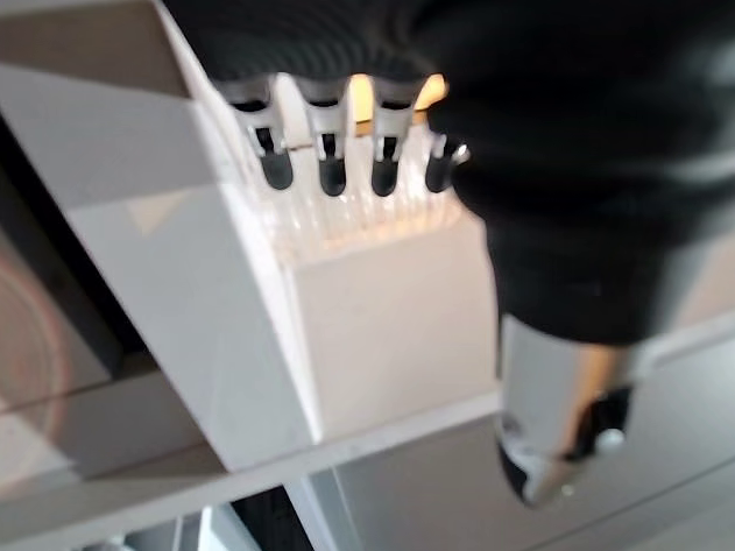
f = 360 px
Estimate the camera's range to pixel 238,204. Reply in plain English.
Approximately 131 millimeters.
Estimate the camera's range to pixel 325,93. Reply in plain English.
Approximately 117 millimeters.
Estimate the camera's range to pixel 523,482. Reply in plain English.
Approximately 82 millimeters.
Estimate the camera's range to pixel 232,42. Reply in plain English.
Approximately 68 millimeters.
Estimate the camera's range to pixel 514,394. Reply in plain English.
Approximately 76 millimeters.
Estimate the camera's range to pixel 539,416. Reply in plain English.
Approximately 72 millimeters.
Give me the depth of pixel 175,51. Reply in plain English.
Maybe 101 millimeters.
